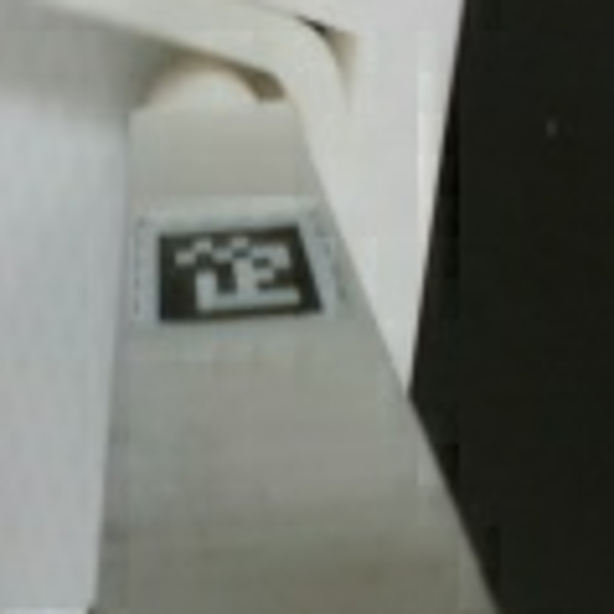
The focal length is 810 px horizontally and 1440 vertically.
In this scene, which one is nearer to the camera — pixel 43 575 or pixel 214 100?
pixel 214 100

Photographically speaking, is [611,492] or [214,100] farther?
[611,492]

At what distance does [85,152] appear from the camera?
7.13 inches

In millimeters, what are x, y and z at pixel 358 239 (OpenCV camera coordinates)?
(11, -8, 171)

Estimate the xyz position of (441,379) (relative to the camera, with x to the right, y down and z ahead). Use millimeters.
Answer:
(34, 10, 214)

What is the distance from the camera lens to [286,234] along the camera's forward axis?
11.2 cm

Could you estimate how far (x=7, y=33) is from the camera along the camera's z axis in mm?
173

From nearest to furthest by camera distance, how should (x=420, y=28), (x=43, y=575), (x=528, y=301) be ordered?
1. (x=420, y=28)
2. (x=43, y=575)
3. (x=528, y=301)

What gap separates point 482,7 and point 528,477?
7.2 centimetres

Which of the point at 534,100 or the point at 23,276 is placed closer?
the point at 23,276

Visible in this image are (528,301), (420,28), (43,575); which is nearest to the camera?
(420,28)

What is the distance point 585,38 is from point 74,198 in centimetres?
12.5

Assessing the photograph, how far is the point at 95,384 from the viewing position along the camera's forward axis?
190 mm

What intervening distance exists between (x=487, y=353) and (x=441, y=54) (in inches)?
2.44

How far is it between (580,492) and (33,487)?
0.469 feet

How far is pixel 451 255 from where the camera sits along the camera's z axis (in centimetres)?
20.9

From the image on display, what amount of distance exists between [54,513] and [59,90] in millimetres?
58

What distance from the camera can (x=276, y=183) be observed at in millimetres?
122

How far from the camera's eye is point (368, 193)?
170 millimetres

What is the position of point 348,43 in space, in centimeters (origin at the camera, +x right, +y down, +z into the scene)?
(0.8, -3.0, 16.5)

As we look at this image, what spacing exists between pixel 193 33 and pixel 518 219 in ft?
0.307

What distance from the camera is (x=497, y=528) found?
0.737 ft

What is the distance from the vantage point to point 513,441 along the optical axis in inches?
8.71
